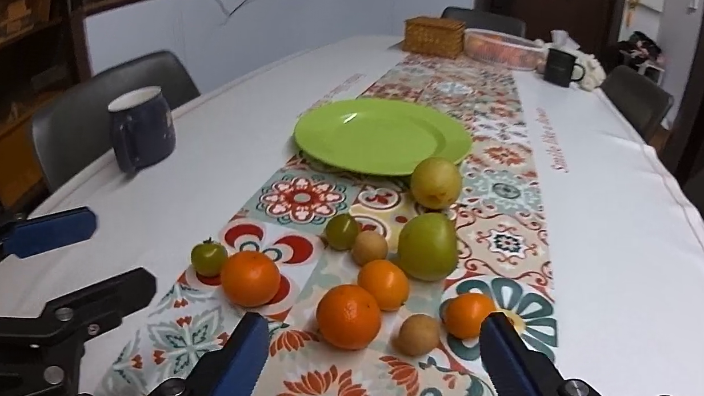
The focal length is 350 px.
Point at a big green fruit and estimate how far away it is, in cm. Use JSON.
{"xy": [427, 243], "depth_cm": 24.1}
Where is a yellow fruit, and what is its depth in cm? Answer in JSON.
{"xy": [370, 246], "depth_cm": 26.2}
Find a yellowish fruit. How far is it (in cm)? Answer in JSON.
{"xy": [434, 179], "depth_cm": 31.1}
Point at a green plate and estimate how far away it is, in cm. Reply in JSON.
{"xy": [364, 135], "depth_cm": 44.7}
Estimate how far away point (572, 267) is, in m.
0.283
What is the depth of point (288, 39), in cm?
160.5
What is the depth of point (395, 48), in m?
0.980
